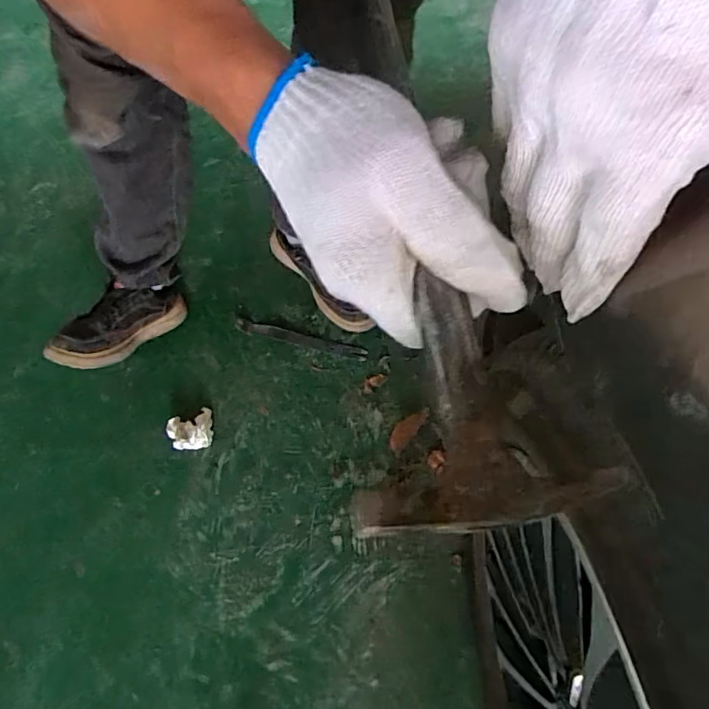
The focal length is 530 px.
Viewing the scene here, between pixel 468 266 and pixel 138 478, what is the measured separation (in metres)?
0.763

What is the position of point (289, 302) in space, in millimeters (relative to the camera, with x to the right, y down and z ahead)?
(-118, -90, 935)

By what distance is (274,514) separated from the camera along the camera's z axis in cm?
81.8

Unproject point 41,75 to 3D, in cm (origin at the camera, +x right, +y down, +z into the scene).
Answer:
(-70.1, -62.4, 116.2)

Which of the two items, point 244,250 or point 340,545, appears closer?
point 340,545

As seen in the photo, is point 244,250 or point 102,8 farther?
point 244,250

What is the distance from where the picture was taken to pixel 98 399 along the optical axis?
876 millimetres

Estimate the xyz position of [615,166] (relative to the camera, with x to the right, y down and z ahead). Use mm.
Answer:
(77, -56, 171)

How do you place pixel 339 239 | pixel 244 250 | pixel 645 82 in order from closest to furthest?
pixel 645 82
pixel 339 239
pixel 244 250

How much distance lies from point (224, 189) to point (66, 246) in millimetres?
348

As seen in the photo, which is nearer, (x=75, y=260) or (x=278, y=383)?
(x=278, y=383)

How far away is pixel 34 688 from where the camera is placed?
681 millimetres

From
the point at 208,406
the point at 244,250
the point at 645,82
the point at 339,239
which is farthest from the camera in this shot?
the point at 244,250

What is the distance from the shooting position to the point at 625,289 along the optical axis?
20.4 cm

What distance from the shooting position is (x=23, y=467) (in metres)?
0.824

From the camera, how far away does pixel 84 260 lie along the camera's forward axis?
40.75 inches

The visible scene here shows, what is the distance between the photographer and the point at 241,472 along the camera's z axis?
2.758 ft

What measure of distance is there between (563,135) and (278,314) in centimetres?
78.8

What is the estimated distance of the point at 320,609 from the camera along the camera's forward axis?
759 mm

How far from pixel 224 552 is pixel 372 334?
0.425 metres

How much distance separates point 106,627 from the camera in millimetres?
722

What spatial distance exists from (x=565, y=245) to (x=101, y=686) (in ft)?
2.650

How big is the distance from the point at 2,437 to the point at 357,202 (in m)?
0.906
